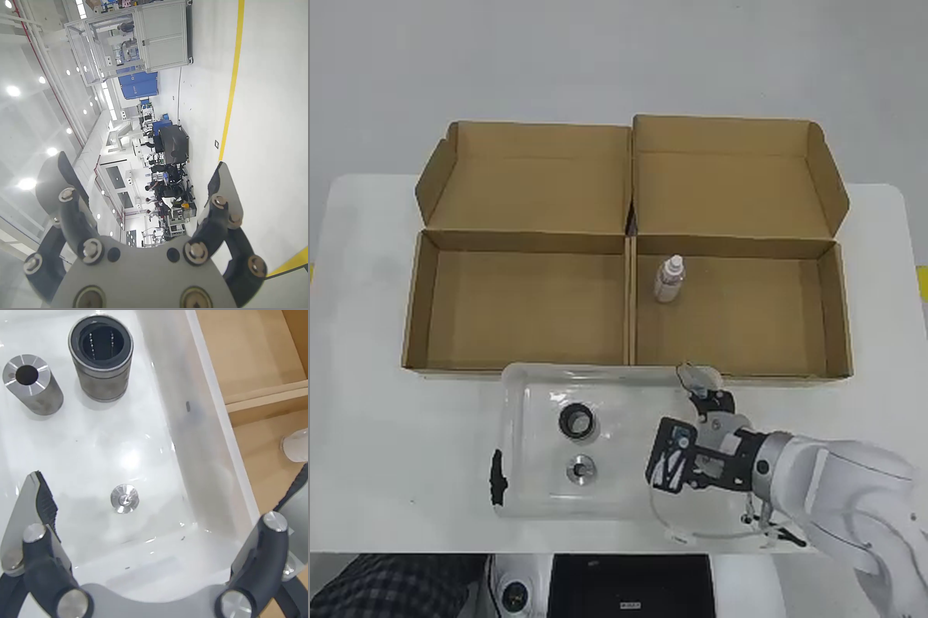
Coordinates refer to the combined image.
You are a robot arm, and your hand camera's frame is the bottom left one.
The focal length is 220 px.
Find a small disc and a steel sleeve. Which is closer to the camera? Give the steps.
Small disc: at (124, 499), depth ≈ 23.5 cm
Steel sleeve: at (33, 385), depth ≈ 18.1 cm
Compare the depths: 18.1 < 23.5
Answer: steel sleeve
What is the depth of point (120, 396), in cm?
24.0
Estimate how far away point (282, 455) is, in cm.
27.8
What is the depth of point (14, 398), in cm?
22.4
